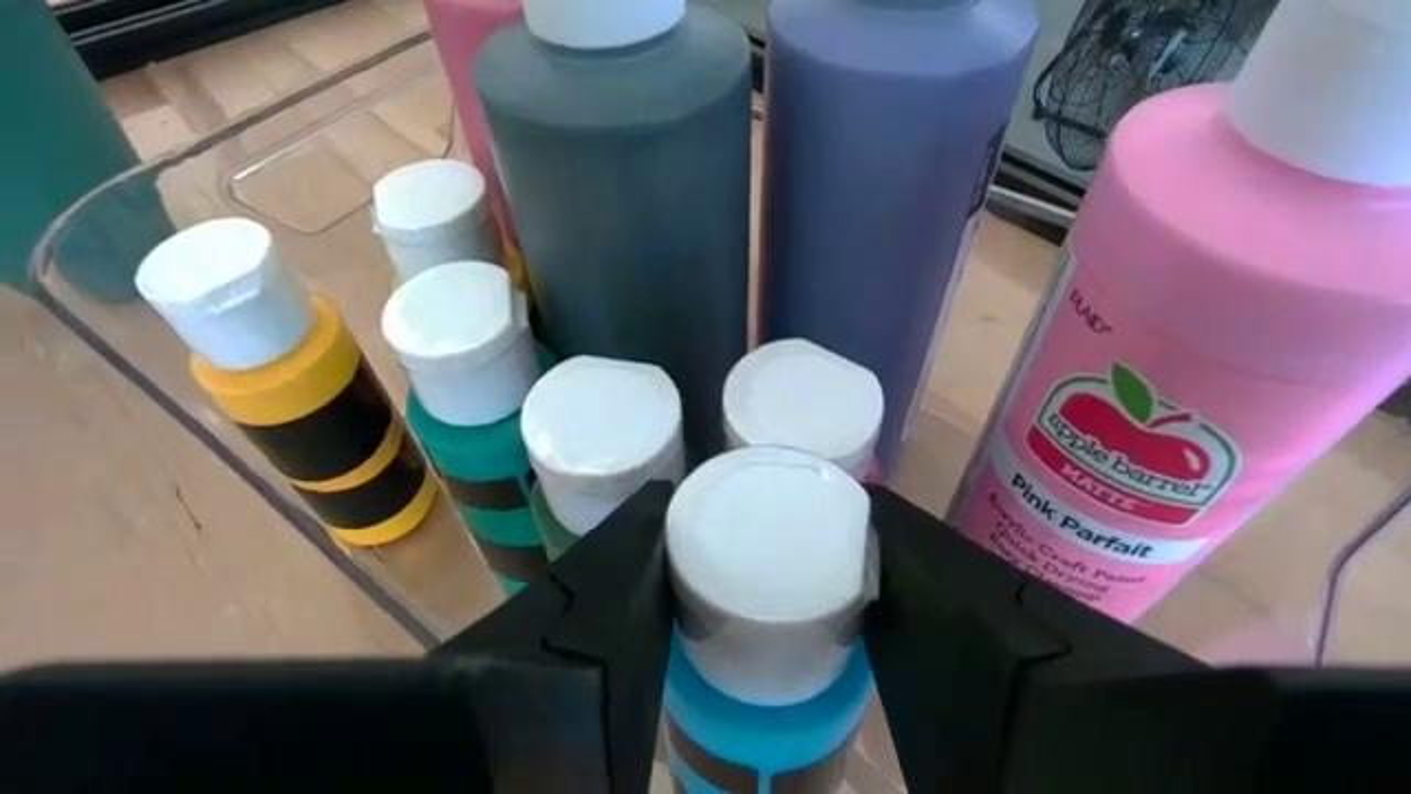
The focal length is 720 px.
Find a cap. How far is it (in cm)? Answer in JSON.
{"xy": [217, 285], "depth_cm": 14.4}
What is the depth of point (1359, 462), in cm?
22.5
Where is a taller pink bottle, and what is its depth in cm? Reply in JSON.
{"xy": [1218, 349], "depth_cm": 9.6}
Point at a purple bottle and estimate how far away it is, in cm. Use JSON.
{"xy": [894, 73], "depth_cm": 12.0}
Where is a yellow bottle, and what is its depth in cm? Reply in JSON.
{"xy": [281, 371], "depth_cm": 16.0}
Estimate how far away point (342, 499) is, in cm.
19.7
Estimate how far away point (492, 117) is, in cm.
12.3
